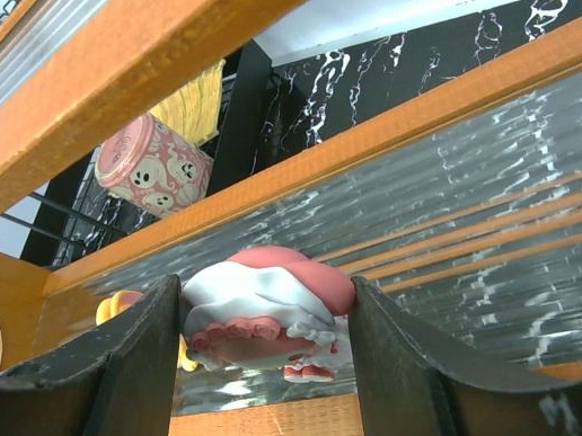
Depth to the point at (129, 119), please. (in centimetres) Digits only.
7.2

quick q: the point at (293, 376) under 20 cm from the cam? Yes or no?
Yes

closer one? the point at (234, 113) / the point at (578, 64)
point at (578, 64)

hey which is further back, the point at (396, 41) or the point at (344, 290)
point at (396, 41)

